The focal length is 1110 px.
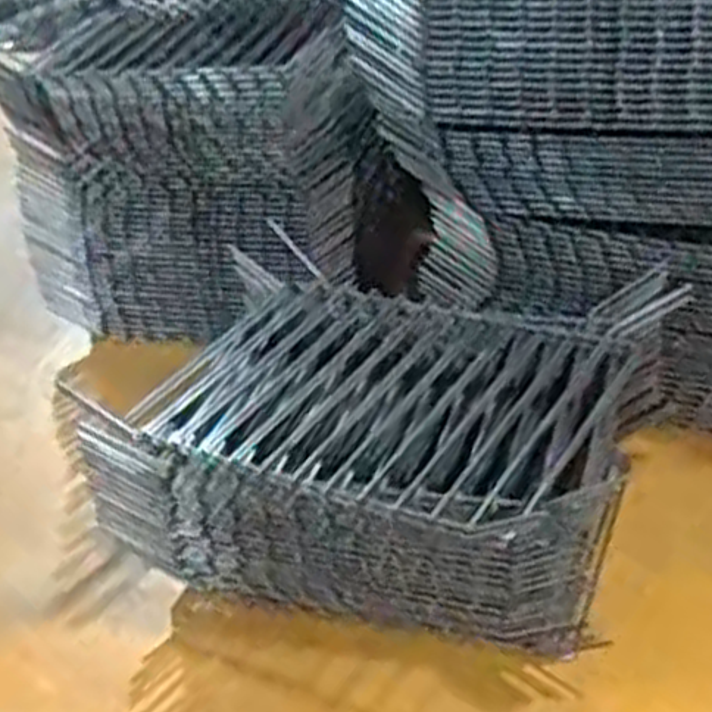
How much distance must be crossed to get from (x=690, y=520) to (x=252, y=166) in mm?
426

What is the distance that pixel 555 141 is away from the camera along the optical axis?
2.373 feet

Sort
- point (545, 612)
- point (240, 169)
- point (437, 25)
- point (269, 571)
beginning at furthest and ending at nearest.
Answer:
point (240, 169) > point (437, 25) > point (269, 571) > point (545, 612)

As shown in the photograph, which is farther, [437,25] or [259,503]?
[437,25]

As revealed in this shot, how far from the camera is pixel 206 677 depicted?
2.056ft

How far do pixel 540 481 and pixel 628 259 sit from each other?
0.220 m

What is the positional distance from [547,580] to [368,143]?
478 mm

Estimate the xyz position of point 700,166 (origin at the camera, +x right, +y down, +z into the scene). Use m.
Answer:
(0.215, -0.118, 0.699)

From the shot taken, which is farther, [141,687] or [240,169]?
[240,169]

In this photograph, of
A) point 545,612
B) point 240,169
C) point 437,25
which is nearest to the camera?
point 545,612

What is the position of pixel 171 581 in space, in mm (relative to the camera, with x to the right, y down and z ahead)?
(-116, 142, 694)

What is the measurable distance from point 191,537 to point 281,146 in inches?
13.50

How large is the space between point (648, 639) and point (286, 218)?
42.9cm

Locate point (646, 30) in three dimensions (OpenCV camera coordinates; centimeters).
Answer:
(17.2, -19.2, 66.9)

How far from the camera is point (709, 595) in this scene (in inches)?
25.55

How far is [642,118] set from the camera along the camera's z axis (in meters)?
0.697

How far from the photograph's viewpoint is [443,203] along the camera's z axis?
802 mm

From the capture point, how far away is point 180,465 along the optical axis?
624 millimetres

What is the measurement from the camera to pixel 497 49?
715 millimetres

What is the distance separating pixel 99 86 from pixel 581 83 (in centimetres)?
40.4

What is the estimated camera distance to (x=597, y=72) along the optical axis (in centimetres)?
68.8

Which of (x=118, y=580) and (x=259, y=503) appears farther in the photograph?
(x=118, y=580)

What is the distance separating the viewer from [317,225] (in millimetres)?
877
